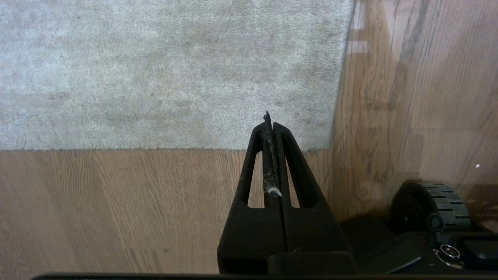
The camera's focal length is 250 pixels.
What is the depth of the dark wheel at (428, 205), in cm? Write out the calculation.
True size ≈ 13.2 cm
Edge pixels: (391, 207), (464, 205)
Apparent size = sqrt((464 - 391)^2 + (207 - 205)^2) = 73 px
Distance from the camera = focal length * true size / apparent size = 250 * 13.2 / 73 = 45.2 cm
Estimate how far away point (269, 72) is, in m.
0.431
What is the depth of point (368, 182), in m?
0.536
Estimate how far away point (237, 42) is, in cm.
41.5
